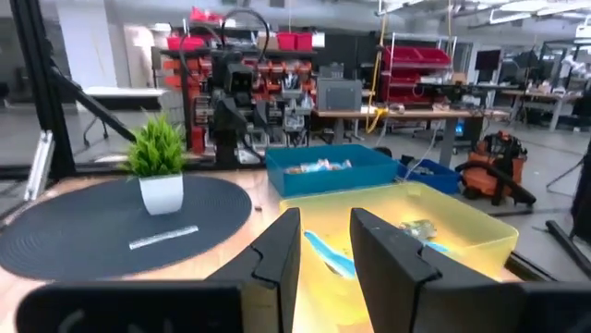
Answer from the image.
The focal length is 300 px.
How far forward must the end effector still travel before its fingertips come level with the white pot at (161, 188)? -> Approx. 0.345 m.
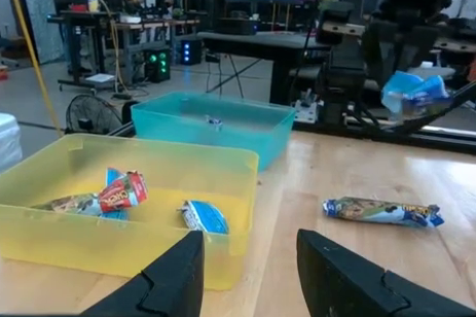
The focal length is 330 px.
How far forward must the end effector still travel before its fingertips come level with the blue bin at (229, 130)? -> Approx. 0.418 m.
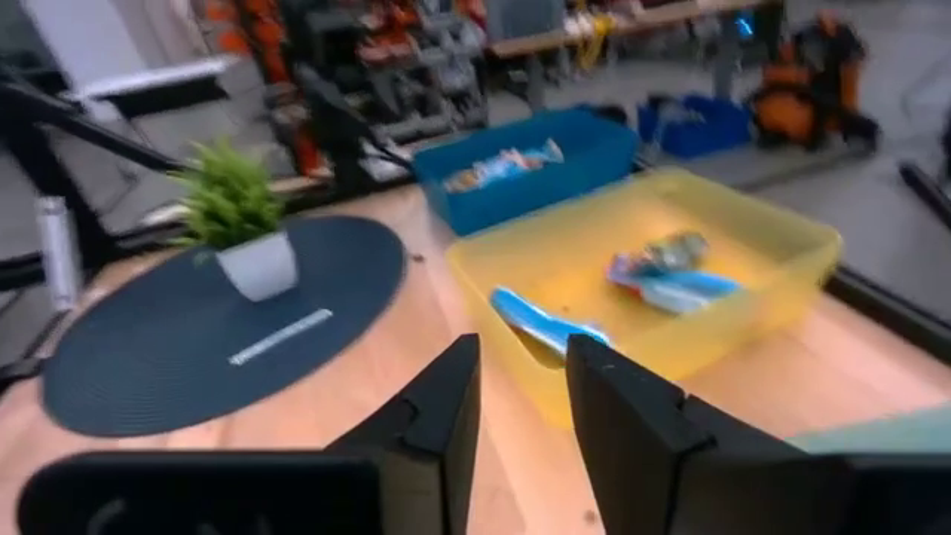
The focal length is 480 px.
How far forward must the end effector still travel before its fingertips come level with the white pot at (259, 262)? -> Approx. 0.358 m.
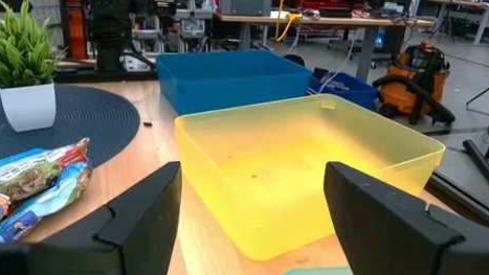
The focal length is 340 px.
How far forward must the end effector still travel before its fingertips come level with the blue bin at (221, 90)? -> Approx. 0.415 m.
